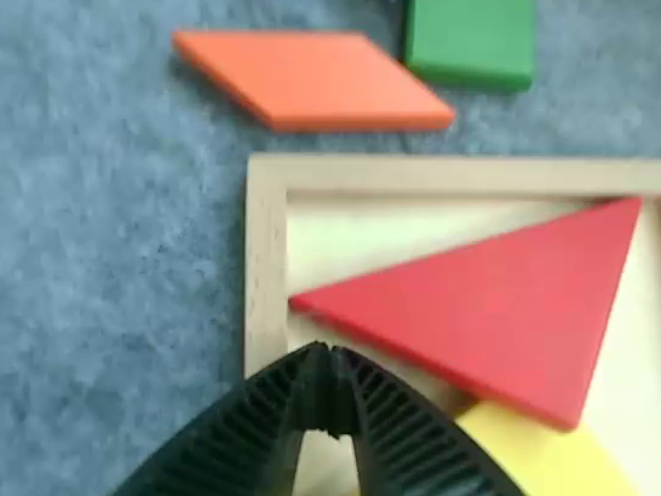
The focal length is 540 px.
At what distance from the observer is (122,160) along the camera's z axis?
0.146 meters

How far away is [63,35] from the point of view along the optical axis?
0.154m

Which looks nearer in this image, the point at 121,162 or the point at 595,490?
the point at 595,490

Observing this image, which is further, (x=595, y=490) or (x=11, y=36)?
(x=11, y=36)

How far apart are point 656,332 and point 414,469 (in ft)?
0.306

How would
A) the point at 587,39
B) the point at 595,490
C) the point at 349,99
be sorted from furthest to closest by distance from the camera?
the point at 587,39 > the point at 349,99 > the point at 595,490

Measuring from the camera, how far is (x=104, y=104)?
0.150m

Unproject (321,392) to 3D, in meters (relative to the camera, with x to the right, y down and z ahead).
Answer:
(-0.002, 0.030, 0.114)

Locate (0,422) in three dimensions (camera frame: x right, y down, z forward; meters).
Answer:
(-0.075, 0.040, 0.129)

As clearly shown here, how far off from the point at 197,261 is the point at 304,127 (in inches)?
1.76

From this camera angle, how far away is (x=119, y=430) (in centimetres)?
13.0

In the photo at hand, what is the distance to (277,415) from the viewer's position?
9.9cm

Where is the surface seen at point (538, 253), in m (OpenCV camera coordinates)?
(0.052, 0.001, 0.134)

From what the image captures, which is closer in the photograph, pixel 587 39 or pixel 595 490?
pixel 595 490

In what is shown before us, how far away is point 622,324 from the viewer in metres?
0.140

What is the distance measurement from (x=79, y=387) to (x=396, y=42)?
124 mm

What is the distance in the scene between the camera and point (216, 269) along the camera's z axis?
0.140m

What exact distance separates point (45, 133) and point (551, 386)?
140mm

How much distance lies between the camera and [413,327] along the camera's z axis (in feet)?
0.417

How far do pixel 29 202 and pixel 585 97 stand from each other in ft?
0.510

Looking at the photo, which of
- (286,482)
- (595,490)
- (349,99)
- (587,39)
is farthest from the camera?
(587,39)

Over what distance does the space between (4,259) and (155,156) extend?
0.044 metres

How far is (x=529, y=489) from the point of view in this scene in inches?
4.83
